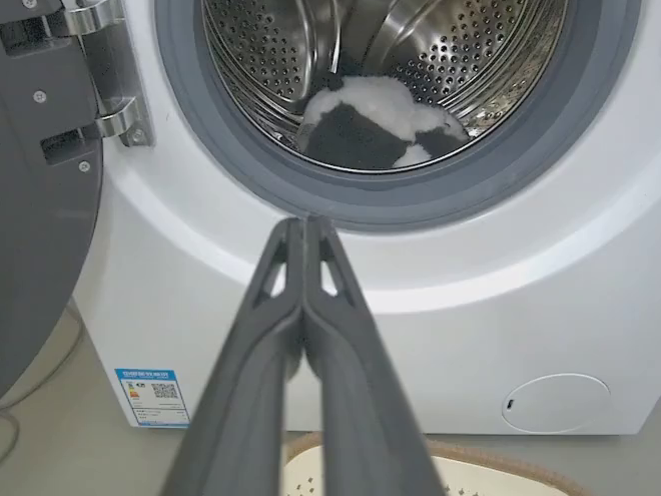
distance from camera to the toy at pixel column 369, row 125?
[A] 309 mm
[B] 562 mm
[B] 562 mm
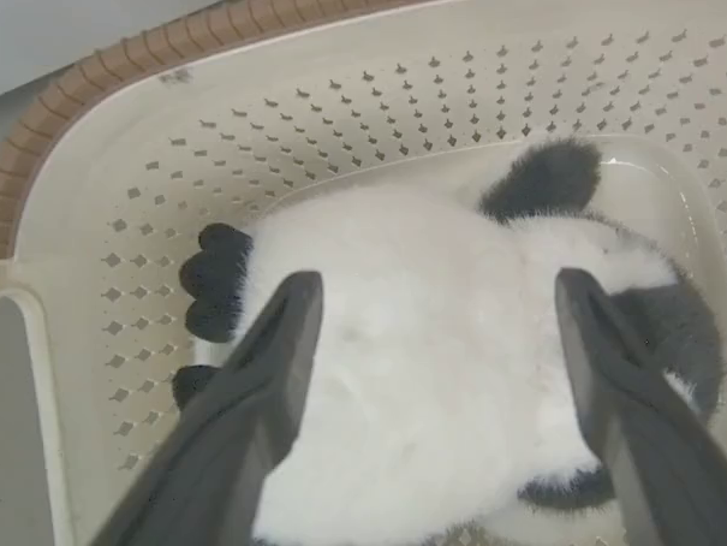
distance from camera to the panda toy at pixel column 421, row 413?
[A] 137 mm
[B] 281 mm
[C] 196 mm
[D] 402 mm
[C] 196 mm
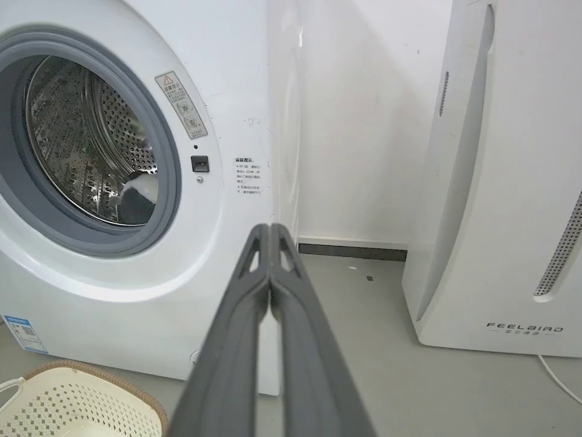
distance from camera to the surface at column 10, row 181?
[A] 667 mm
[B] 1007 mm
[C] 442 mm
[C] 442 mm
